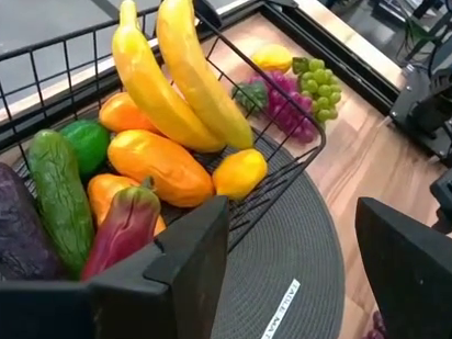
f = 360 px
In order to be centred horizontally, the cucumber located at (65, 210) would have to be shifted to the right.
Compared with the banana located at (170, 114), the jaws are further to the right in the image.
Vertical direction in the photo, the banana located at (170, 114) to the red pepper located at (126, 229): down.
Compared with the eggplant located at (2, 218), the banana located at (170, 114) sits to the right in the photo.
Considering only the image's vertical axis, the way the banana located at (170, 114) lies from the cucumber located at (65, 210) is up.
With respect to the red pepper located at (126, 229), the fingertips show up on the right side of the frame.
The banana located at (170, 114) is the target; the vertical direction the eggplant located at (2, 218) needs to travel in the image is up.
